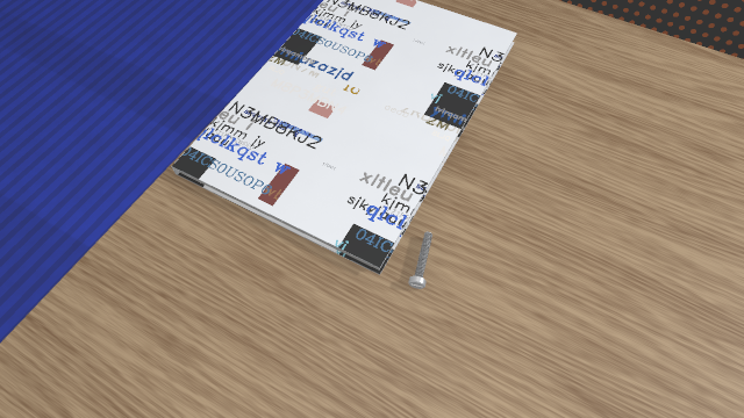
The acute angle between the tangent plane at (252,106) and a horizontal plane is 0°.
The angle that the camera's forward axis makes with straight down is 31°.
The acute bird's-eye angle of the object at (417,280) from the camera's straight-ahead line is 16°.
